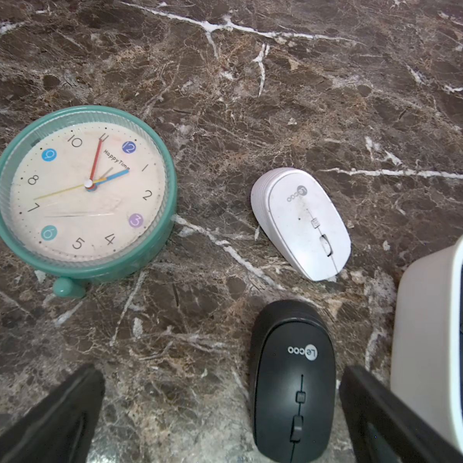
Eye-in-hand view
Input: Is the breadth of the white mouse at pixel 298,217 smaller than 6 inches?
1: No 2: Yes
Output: 2
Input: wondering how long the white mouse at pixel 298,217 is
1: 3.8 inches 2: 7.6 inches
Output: 1
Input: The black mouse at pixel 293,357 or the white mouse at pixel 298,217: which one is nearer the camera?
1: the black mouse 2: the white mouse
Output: 1
